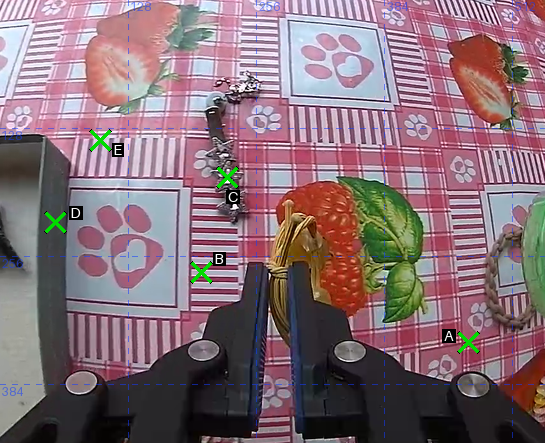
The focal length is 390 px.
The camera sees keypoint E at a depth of 21.3 cm.
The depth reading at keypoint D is 18.3 cm.
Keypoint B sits 20.4 cm from the camera.
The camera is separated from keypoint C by 21.0 cm.
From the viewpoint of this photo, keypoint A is 21.1 cm away.
